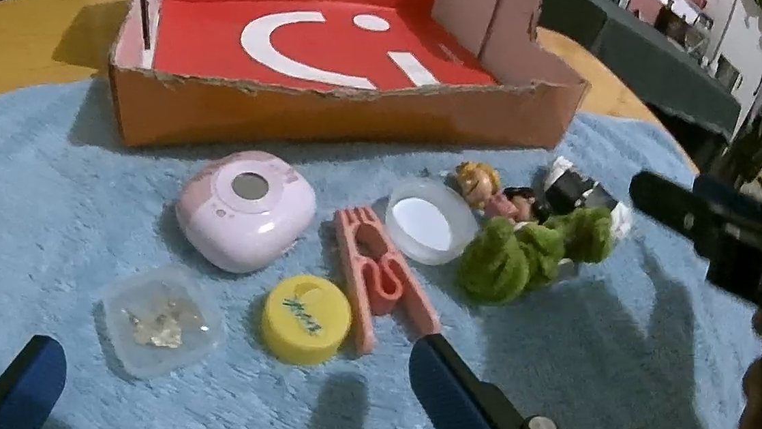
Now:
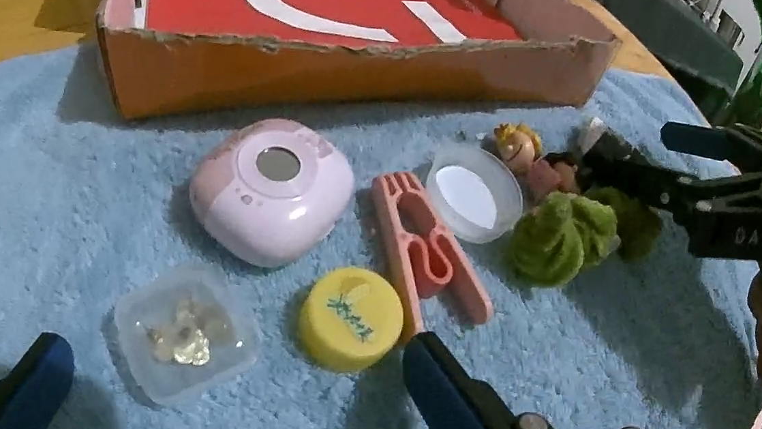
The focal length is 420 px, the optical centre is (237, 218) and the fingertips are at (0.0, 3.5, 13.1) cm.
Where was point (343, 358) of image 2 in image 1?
[293, 349]
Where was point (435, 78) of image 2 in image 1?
[403, 120]
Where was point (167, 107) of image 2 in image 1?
[163, 138]
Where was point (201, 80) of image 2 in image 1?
[194, 116]
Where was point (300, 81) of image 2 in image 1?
[280, 121]
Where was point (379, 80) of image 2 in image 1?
[353, 122]
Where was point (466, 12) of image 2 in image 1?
[447, 62]
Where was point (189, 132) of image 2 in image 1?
[181, 160]
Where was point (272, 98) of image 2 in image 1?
[256, 135]
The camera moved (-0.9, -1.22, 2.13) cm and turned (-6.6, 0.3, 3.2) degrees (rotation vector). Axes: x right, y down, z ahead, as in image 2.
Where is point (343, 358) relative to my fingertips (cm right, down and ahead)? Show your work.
In image 1: (293, 349)
Lens distortion: small
Corrected for the turn = (293, 349) rotated by (6.6, -0.3, -3.2) degrees = (295, 294)
Parallax in y = 294 - 358 = -64 px
Pixels from centre = 294 - 218 = 76 px
Depth = (focal length · move down - pixels from centre · move ahead) / parallax = (420 · (-1.22) - 76 · 2.13) / (-64) = (-512.4 - 161.88) / (-64) = -674.28 / (-64) = 10.5 cm
Right of the camera ≈ 2.8 cm
Down from the camera ≈ 3.7 cm
From the fingertips = (right, down, depth) - fingertips = (2.8, 3.7, 10.5) - (0.0, 3.5, 13.1) = (2.8, 0.2, -2.6) cm
If I closed now, would that point be between the fingertips? maybe
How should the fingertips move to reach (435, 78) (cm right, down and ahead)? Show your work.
In image 1: (403, 120)
Lens distortion: too large to triangulate
Depth by eye ≈ 14.5 cm
Right of the camera ≈ 7.8 cm
Down from the camera ≈ -5.5 cm
From the fingertips = (right, down, depth) - fingertips = (7.8, -5.5, 14.5) - (0.0, 3.5, 13.1) = (7.8, -9.0, 1.4) cm
If I closed now, would that point be between the fingertips? no
